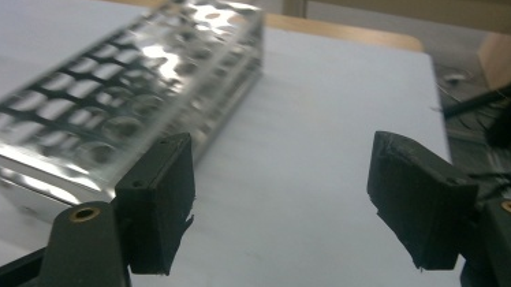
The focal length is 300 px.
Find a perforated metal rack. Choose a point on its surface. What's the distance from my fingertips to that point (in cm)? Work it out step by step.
Where the fingertips would meet: at (284, 173), depth ≈ 11.2 cm
Perforated metal rack: at (159, 82), depth ≈ 20.2 cm
Ahead = object depth - fingertip depth = 20.2 - 11.2 = 9.0 cm
Right of the fingertips ≈ -7.8 cm
Down from the fingertips ≈ -5.6 cm
Distance = √(ahead² + right² + down²) = √(9.0² + (-7.8)² + (-5.6)²) = 13.2 cm
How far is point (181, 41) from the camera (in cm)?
24.2
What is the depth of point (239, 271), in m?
0.191
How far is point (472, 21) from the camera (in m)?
1.275
